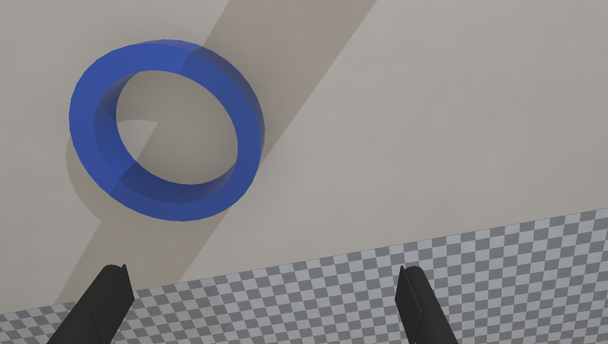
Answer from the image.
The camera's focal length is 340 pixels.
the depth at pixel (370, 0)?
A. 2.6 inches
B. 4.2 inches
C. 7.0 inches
C
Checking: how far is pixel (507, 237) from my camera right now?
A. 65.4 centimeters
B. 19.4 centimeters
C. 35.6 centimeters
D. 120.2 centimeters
D
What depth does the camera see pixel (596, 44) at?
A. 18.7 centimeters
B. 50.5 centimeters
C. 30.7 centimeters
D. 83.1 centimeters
A
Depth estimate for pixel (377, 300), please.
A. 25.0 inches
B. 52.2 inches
B
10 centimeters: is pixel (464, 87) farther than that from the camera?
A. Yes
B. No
A
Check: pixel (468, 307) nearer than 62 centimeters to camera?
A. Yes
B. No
B
